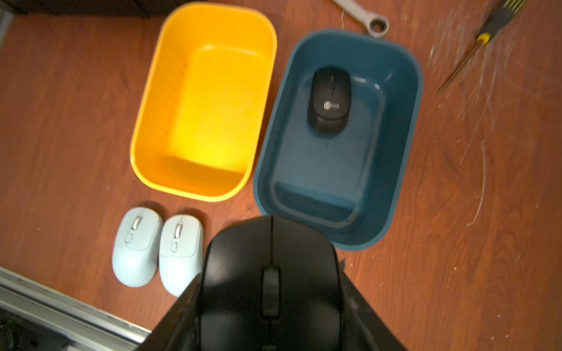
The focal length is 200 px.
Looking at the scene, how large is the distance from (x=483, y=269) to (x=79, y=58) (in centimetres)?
71.5

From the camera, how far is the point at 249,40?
0.306 metres

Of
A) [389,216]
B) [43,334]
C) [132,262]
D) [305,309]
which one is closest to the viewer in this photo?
[305,309]

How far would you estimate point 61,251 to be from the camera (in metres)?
0.314

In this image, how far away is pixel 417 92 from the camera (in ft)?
0.766

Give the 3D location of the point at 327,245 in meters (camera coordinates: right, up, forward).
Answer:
(0.020, -0.025, 0.075)

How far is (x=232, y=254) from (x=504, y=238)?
0.394m

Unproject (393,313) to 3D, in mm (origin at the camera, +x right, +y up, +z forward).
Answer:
(164, -180, 272)

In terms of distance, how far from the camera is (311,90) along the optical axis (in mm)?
290

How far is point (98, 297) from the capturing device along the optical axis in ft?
0.994

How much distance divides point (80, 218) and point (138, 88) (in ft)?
0.724

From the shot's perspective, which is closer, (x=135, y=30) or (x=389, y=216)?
(x=389, y=216)

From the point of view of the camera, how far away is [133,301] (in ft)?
0.979

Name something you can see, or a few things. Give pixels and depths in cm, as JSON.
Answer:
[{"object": "blue bin", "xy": [410, 122], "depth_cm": 23.2}]

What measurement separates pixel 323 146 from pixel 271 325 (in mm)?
259

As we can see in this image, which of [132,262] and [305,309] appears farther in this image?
[132,262]

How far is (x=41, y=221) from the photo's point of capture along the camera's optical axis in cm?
32.1

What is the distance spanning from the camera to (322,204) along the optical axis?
291 mm
